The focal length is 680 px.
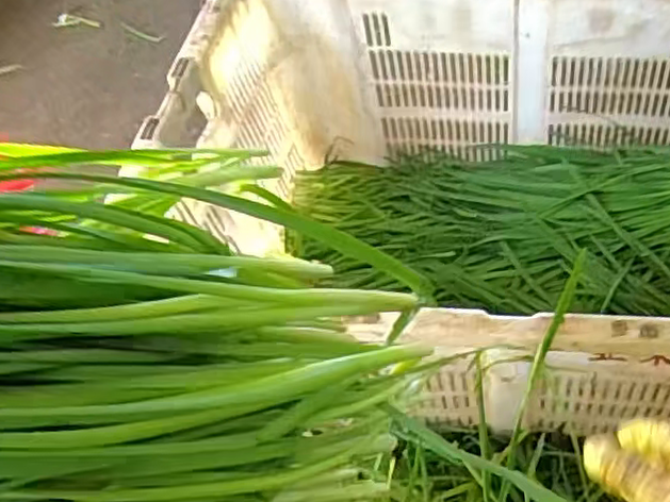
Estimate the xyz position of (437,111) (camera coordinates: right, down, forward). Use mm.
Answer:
(142, -185, 911)

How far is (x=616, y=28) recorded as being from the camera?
2.440 ft

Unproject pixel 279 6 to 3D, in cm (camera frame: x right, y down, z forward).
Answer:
(-5.0, -27.5, 83.7)

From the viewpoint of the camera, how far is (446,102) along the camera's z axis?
2.949 ft

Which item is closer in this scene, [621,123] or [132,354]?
[132,354]

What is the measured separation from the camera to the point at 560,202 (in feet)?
2.691

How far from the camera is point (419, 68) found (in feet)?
2.851

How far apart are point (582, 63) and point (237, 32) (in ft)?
1.288

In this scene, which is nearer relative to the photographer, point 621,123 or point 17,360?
point 17,360

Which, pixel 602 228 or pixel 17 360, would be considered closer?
pixel 17 360

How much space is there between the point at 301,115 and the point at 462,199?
24.1 centimetres

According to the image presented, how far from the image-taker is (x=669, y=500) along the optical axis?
326 mm

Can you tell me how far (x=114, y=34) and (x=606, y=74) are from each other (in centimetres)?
98.7

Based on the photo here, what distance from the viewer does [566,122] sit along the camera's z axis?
2.841 feet

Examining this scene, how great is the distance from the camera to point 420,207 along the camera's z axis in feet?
2.881

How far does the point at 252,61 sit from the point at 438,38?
21.3 centimetres

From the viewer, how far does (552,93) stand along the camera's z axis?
83.7 centimetres

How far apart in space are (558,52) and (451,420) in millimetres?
453

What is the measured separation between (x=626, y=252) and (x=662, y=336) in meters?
0.342

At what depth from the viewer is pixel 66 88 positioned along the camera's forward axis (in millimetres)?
1369

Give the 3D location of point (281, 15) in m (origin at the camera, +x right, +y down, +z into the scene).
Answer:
(-0.048, -0.268, 0.844)
